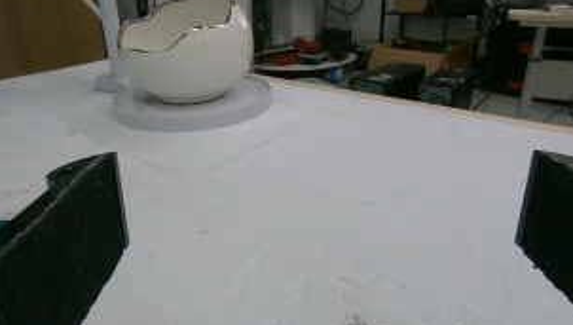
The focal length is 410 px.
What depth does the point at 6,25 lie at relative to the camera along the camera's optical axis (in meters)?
1.74

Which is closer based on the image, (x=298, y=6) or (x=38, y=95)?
(x=38, y=95)

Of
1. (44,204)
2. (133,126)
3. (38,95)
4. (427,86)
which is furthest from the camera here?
(427,86)

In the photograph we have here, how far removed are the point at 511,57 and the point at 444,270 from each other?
2.65 m

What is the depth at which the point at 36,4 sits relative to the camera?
5.905ft

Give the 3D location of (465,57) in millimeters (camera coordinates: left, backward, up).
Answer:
(-1099, -2536, 643)

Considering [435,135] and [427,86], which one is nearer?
[435,135]

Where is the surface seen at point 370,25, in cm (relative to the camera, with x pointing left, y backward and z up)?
(-69.8, -340.8, 113.6)

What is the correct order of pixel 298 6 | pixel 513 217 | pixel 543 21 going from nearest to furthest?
pixel 513 217 → pixel 543 21 → pixel 298 6

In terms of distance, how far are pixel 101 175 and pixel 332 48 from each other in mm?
3338

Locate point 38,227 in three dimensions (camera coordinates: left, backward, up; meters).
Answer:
(0.038, -0.062, -0.010)

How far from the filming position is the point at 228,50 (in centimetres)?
37.7

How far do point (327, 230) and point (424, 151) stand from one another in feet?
0.44

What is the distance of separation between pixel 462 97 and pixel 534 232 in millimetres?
1760

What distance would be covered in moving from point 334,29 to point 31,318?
357.8cm

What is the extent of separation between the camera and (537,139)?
0.34m

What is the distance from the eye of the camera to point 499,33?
2.43 metres

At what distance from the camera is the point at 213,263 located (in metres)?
0.21

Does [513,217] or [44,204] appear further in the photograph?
[513,217]

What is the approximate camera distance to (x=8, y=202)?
26.5cm

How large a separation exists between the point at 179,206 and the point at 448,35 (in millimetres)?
3163

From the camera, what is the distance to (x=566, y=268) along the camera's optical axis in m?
0.08

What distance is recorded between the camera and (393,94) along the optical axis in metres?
1.68
